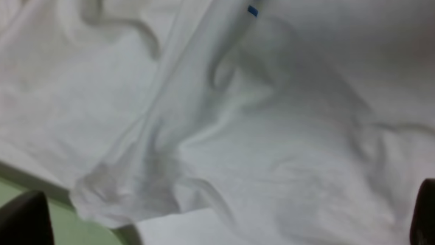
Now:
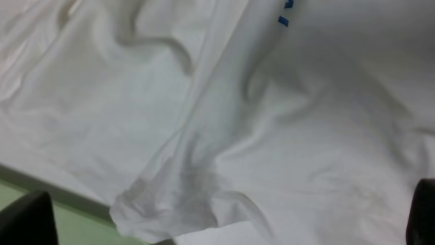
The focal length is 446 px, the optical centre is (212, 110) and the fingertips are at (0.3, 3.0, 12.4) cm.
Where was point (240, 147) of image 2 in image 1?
[204, 135]
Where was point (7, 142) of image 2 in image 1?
out of view
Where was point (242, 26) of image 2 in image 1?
[211, 13]
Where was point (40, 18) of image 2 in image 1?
out of view
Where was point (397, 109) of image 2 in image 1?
[358, 104]
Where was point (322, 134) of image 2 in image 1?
[285, 125]
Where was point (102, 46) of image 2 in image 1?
[66, 24]
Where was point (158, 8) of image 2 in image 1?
out of view
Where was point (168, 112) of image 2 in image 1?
[133, 96]
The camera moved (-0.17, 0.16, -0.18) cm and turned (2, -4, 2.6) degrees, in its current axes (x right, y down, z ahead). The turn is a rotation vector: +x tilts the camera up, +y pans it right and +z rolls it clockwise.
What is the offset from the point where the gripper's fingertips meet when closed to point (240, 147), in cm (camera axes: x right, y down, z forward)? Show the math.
Match in image 1: (204, 135)
Lens distortion: small
Without the rotation = (204, 135) rotated by (-2, 4, -2.6) degrees = (237, 150)
Parallax in x = 237 - 240 = -3 px, too small to triangulate
Estimated depth ≈ 28.2 cm
Right of the camera = (x - centre x) * depth / focal length = (240 - 212) * 28.2 / 446 = 1.8 cm
Down from the camera = (y - centre y) * depth / focal length = (147 - 110) * 28.2 / 446 = 2.3 cm
Offset = (right, down, depth) - fingertips = (1.8, 2.3, 28.2) - (0.3, 3.0, 12.4) = (1.5, -0.7, 15.8) cm
Between the fingers? no
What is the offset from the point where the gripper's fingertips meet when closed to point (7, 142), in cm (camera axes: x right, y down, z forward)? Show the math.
Match in image 1: out of view, so can't triangulate
Estimated depth ≈ 33.0 cm
Right of the camera ≈ -15.0 cm
Down from the camera ≈ 2.4 cm
Offset = (right, down, depth) - fingertips = (-15.0, 2.4, 33.0) - (0.3, 3.0, 12.4) = (-15.3, -0.6, 20.6) cm
Between the fingers? no
